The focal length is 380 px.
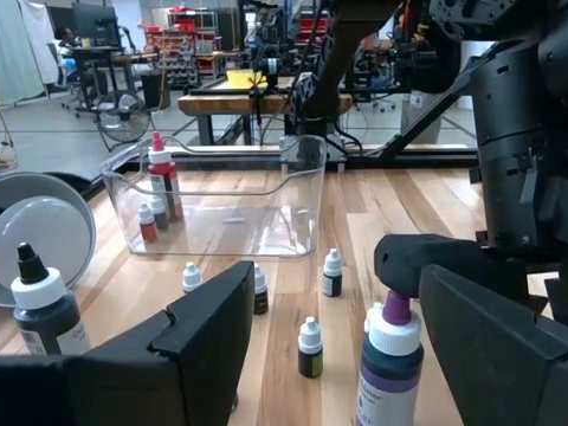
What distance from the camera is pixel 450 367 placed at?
85 mm

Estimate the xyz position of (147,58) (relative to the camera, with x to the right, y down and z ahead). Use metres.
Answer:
(-1.296, -1.474, 3.748)

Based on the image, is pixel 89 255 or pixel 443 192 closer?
pixel 89 255

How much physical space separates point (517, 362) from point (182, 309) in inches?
2.42

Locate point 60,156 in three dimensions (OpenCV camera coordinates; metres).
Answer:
(-1.848, -0.467, 3.305)

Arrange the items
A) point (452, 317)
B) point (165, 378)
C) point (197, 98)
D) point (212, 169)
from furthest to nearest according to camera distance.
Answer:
1. point (197, 98)
2. point (212, 169)
3. point (452, 317)
4. point (165, 378)

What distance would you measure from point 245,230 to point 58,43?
4.359 m

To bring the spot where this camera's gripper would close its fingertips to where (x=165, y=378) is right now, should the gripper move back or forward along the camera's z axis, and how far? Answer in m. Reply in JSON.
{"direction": "back", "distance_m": 0.053}

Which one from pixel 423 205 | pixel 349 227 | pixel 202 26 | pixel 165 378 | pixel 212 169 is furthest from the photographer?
pixel 202 26

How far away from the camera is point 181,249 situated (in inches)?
18.16

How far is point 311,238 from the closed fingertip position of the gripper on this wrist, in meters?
0.335

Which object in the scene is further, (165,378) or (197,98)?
(197,98)

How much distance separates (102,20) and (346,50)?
4078 mm

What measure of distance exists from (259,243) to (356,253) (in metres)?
0.115

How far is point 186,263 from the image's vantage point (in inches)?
17.55

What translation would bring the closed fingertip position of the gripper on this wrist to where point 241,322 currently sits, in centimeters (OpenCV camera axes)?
(-2.8, 0.6, -1.6)

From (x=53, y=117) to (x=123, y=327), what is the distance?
196.39 inches

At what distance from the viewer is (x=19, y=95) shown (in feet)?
12.817

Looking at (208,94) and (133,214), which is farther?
(208,94)

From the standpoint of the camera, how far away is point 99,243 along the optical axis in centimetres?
49.8

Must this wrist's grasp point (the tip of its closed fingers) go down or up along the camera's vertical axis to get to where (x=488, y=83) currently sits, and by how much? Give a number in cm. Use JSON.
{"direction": "up", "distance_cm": 9.0}

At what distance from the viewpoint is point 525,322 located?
2.64 inches

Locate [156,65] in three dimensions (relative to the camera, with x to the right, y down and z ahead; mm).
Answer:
(-1216, -1417, 3775)

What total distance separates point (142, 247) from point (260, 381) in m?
0.249

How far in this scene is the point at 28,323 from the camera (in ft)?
0.850

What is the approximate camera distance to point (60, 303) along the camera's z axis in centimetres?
26.8

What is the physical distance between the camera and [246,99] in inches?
81.58
